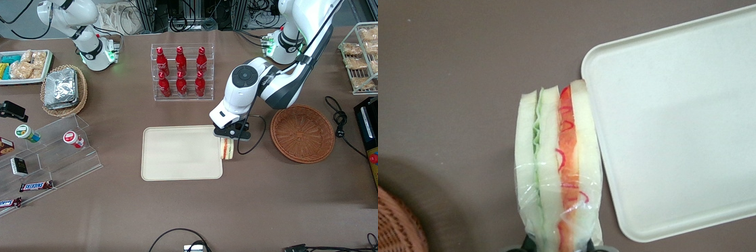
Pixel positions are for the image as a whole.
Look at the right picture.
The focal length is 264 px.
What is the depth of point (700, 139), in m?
0.349
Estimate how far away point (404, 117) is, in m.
0.356
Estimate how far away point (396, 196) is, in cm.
35.9
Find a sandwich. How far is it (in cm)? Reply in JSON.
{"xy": [559, 181], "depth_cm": 13.1}
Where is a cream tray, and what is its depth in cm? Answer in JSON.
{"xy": [700, 120], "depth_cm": 34.7}
